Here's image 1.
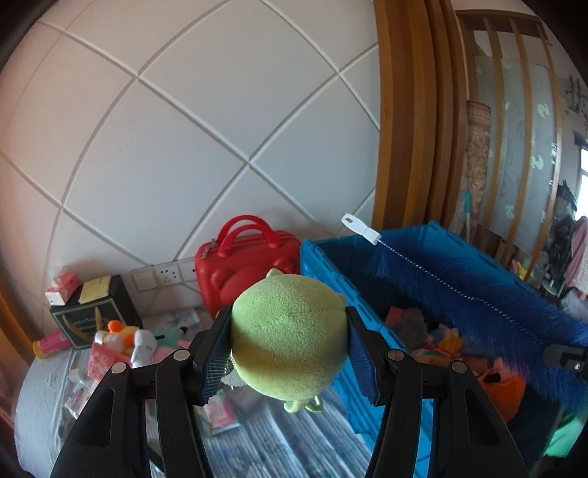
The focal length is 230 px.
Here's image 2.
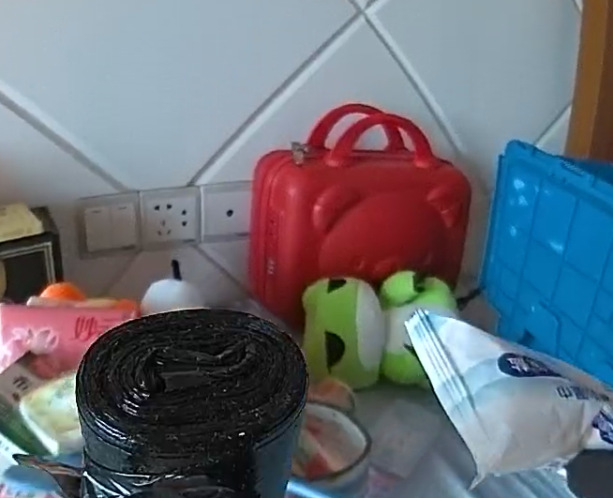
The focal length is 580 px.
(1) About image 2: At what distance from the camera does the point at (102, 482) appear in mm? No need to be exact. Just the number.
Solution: 79
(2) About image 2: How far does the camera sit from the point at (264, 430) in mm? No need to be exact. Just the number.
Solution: 80
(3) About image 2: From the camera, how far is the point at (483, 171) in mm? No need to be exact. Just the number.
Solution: 1033
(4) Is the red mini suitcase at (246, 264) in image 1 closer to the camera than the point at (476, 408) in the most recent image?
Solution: no
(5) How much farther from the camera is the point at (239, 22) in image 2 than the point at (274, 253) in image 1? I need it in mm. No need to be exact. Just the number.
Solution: 154
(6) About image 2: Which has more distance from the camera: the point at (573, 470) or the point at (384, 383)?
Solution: point at (384, 383)
